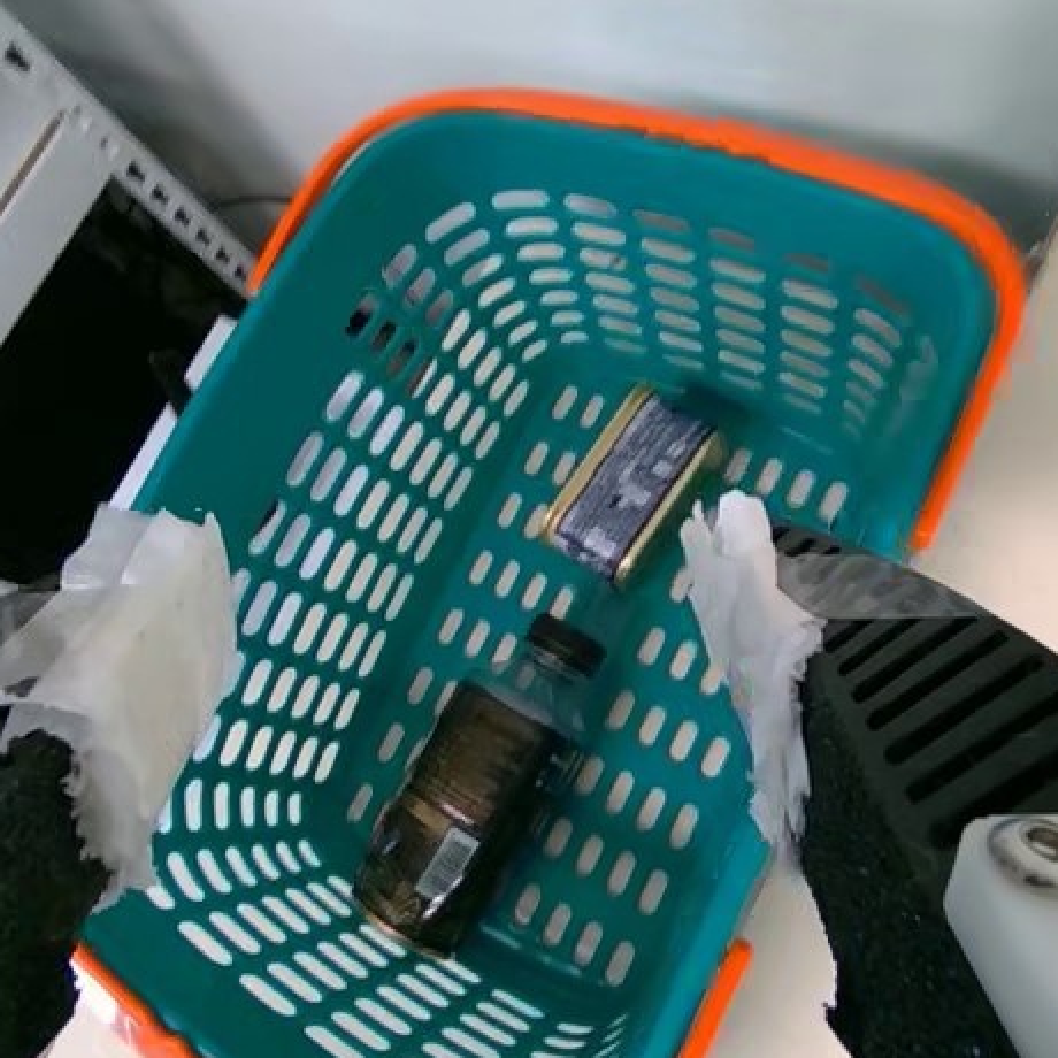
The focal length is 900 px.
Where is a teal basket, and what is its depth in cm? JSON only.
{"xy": [504, 270], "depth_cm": 45.6}
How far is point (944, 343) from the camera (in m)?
0.309
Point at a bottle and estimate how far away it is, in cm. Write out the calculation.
Pixel: (504, 741)
Edges: (393, 932), (575, 628)
Size in the image = sqrt((575 - 393)^2 + (932 - 628)^2) = 354 px
Physical size: about 16.3 cm
Depth = focal length * physical size / size in the image = 900 * 16.3 / 354 = 41.4 cm
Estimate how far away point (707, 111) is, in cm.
47.3
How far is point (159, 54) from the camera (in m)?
0.786
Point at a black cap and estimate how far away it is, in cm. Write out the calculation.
Pixel: (557, 638)
Edges: (531, 623), (599, 662)
Size in the image = sqrt((599 - 531)^2 + (662 - 623)^2) = 78 px
Physical size: about 3.9 cm
Depth = focal length * physical size / size in the image = 900 * 3.9 / 78 = 45.0 cm
